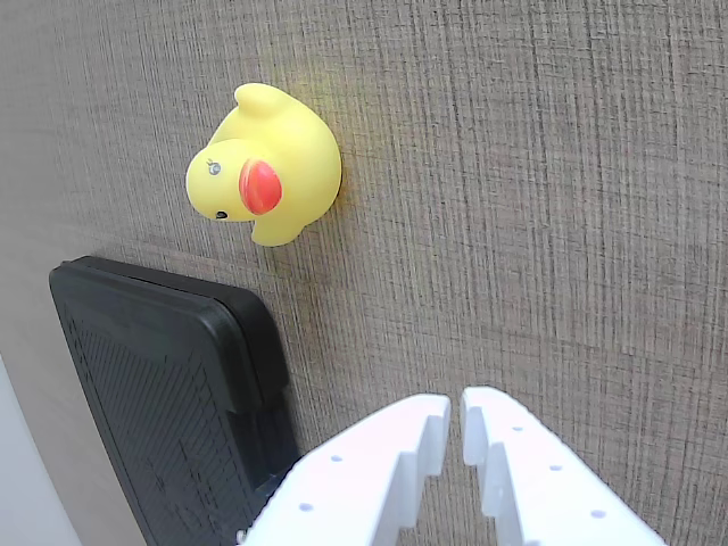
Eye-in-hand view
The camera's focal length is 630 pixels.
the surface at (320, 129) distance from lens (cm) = 15
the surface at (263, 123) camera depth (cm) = 14
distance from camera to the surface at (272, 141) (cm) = 14
